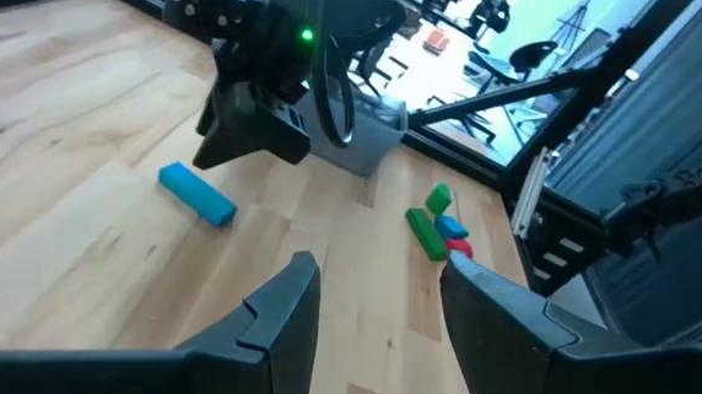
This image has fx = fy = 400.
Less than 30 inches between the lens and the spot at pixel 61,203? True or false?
True.

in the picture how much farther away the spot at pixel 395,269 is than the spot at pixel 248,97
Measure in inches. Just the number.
7.2

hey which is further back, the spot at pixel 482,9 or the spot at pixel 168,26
spot at pixel 482,9

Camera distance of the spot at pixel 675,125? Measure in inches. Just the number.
87.5

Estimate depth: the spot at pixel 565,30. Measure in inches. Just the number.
146.0

